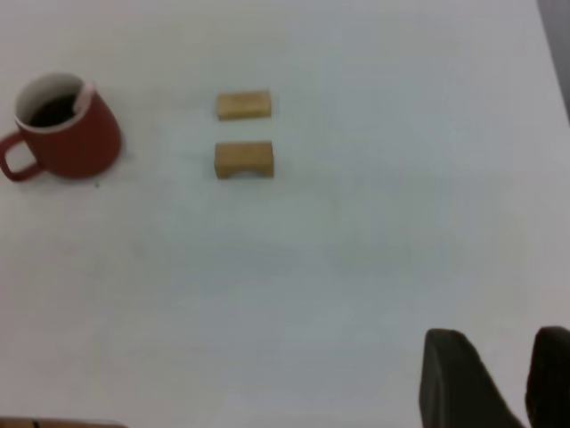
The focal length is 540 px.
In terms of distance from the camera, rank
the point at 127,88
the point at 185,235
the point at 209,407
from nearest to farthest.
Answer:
the point at 209,407, the point at 185,235, the point at 127,88

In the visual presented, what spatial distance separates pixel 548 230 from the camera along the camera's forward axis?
0.542 m

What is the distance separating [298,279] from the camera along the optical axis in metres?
0.523

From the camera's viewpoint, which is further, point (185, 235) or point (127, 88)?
point (127, 88)

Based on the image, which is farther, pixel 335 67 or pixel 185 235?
pixel 335 67

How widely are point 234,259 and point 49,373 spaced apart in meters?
0.194

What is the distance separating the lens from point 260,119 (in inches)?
24.27

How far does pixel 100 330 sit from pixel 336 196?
265 millimetres

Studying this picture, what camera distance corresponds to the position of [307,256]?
0.535m

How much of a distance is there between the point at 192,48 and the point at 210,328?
1.169ft

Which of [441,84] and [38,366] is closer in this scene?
[38,366]

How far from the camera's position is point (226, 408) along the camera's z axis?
468mm

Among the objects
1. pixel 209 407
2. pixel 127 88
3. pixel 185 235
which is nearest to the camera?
pixel 209 407

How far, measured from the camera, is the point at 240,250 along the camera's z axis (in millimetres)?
540

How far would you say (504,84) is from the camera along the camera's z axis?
63.1 cm

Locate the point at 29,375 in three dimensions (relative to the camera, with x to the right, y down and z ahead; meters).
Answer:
(-0.223, 0.140, 0.486)

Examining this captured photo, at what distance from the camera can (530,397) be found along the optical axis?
12.8 cm

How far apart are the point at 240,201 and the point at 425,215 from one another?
0.190m

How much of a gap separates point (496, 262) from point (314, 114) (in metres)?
0.251

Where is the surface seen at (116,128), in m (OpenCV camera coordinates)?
(-0.179, -0.098, 0.594)

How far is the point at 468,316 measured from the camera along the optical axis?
19.77 inches

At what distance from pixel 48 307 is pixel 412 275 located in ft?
1.140

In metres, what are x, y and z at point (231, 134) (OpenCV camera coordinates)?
(-0.055, -0.095, 0.608)
